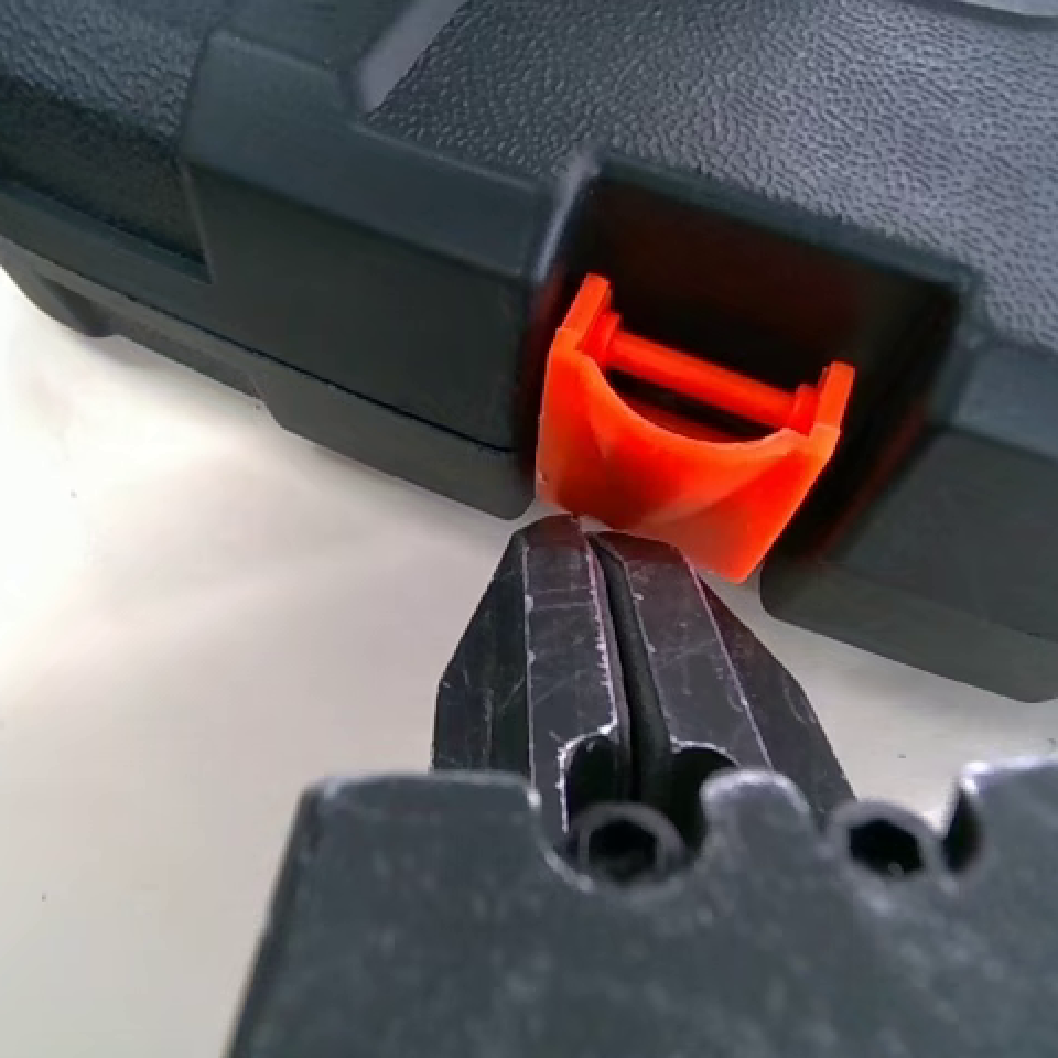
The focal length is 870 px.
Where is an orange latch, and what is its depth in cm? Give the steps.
Location: (697, 437)
Opposite edges: (543, 383), (816, 482)
Apparent span = sqrt((816 - 543)^2 + (482 - 383)^2) = 290 px
Actual span: about 2.5 cm
Distance = focal length * actual span / apparent span = 870 * 2.5 / 290 = 7.5 cm
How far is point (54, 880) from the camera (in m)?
0.102
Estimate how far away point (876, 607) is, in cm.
9.3
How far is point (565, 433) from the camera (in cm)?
8.0
